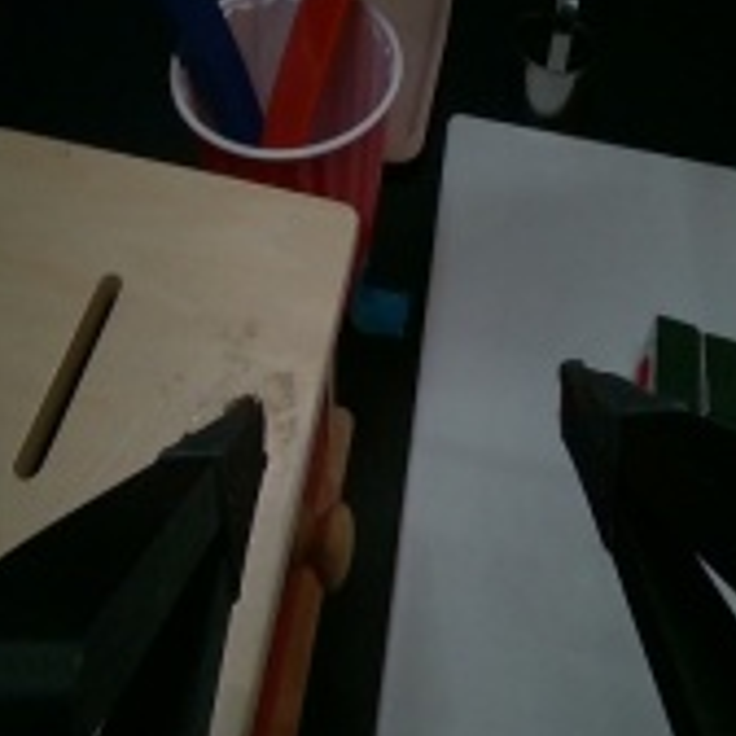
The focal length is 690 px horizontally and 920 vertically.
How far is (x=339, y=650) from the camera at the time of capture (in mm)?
265

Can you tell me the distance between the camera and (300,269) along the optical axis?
0.656 ft

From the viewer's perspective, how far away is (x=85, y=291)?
0.634 ft

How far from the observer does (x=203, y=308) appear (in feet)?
0.63

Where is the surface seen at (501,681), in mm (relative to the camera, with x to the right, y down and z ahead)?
(50, 88, 261)

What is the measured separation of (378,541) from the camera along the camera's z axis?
0.936ft

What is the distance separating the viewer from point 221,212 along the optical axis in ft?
0.69

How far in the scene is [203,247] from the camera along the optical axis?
202 mm

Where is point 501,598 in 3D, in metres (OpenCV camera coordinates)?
(0.053, 0.068, 0.275)

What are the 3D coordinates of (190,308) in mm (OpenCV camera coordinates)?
(-49, -12, 191)

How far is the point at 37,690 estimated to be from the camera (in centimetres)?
7.2

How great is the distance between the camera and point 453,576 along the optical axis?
27.8cm
